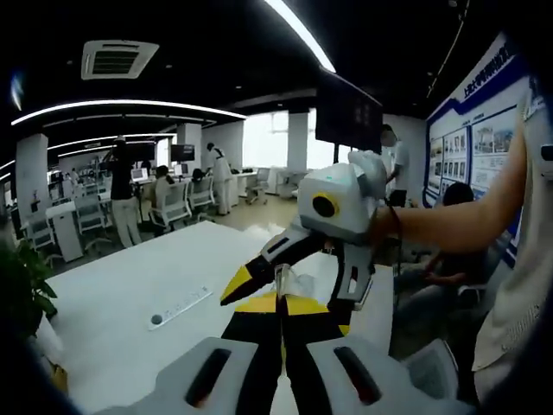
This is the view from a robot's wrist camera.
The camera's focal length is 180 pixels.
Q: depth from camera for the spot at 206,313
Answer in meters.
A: 0.45 meters.
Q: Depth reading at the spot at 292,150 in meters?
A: 5.10 meters.
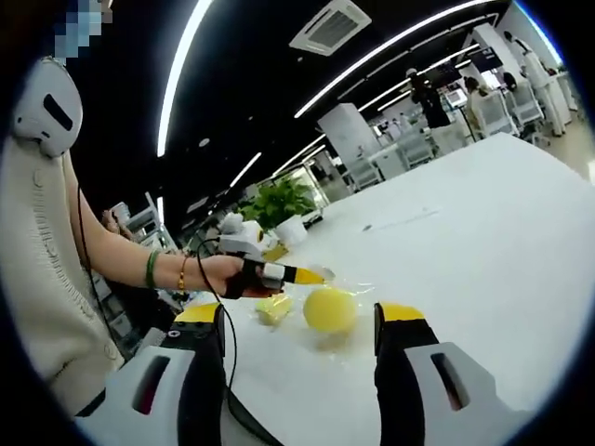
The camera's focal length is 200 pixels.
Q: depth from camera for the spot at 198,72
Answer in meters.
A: 1.60 meters.
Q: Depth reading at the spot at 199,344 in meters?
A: 0.06 meters.
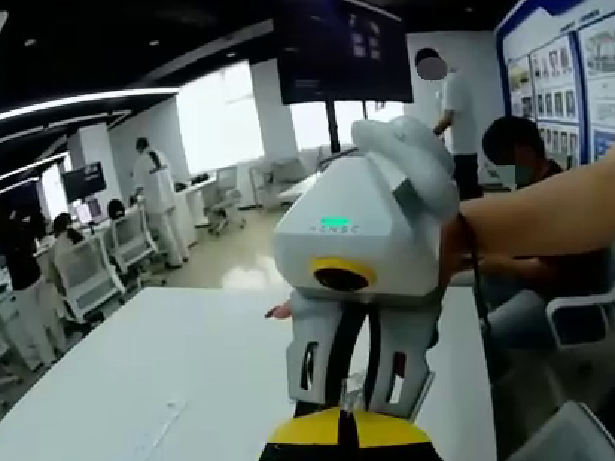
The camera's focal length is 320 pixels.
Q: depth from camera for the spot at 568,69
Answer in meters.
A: 1.61 meters.
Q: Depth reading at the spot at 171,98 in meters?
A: 5.33 meters.
